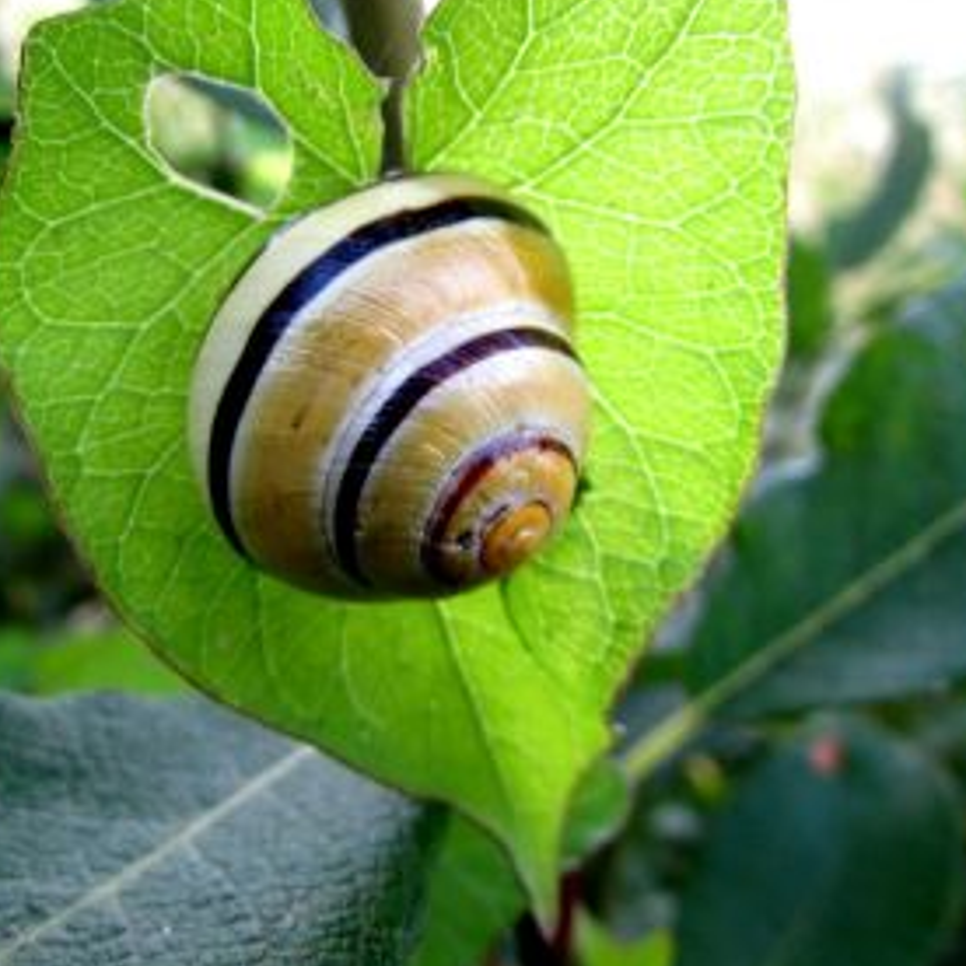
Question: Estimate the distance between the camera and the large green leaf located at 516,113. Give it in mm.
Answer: 113 mm, roughly.

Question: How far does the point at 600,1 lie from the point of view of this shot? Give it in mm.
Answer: I'd estimate 110 mm.

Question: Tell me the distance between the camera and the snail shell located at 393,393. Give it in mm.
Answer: Depth: 112 mm.

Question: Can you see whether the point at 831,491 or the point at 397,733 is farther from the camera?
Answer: Probably the point at 831,491.

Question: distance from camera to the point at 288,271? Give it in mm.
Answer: Somewhere near 110 mm.

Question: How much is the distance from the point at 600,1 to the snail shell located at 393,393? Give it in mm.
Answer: That's roughly 20 mm.

